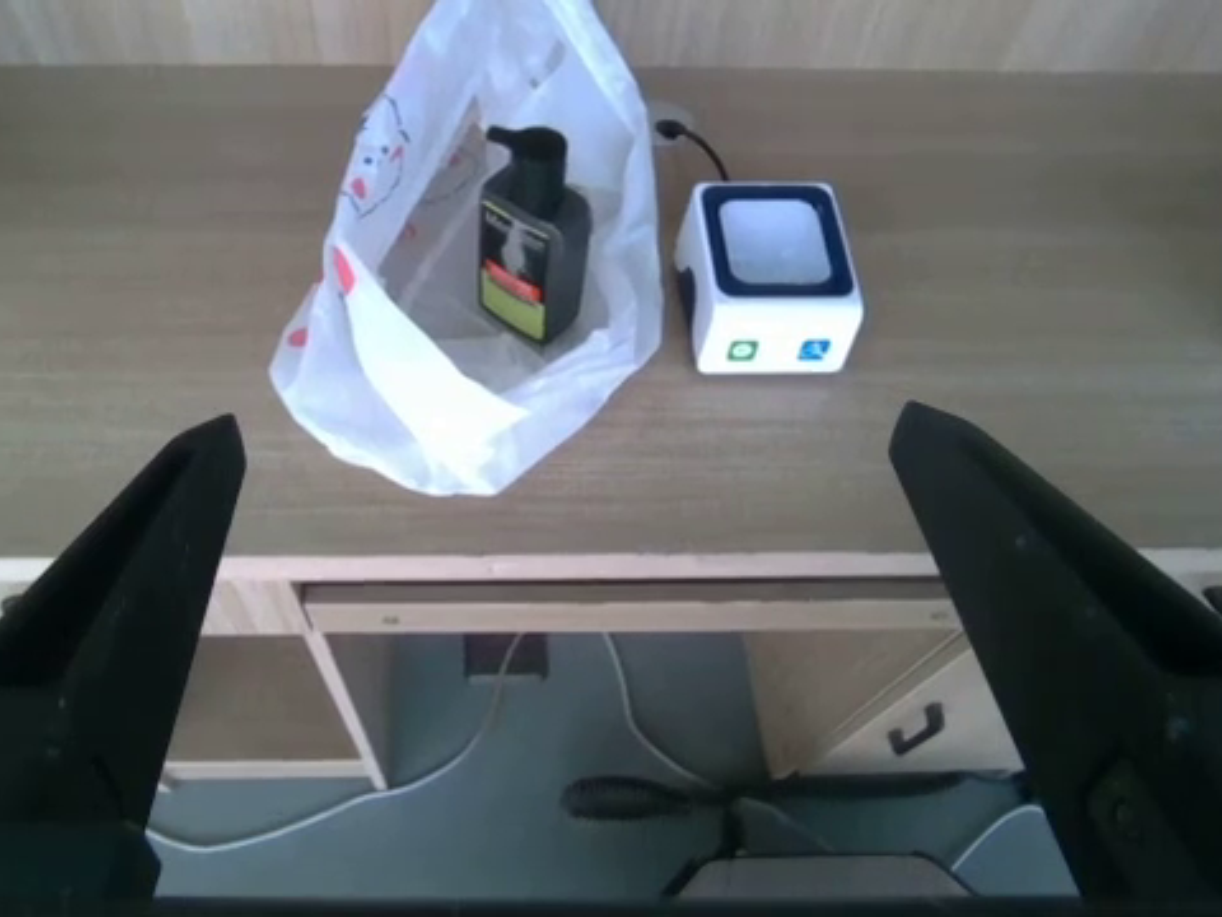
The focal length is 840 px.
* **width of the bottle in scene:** 0.062 meters
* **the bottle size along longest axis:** 0.124 meters
